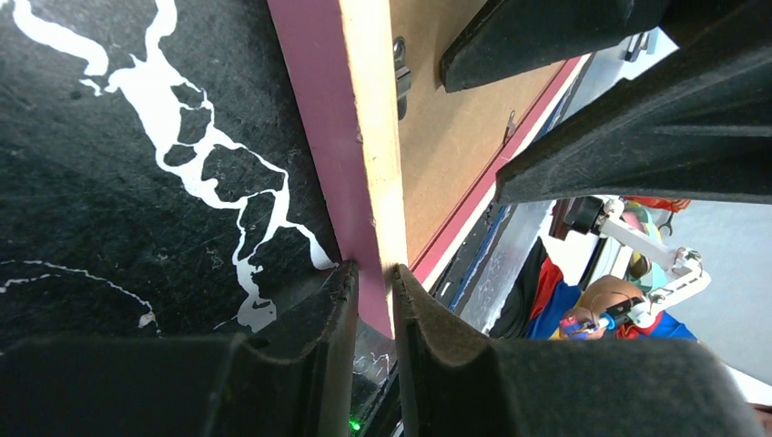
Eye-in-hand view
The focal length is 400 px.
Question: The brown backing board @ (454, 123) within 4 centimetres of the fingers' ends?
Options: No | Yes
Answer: No

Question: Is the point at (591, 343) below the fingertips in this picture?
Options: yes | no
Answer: yes

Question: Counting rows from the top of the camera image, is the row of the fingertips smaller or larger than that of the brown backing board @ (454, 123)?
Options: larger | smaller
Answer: larger

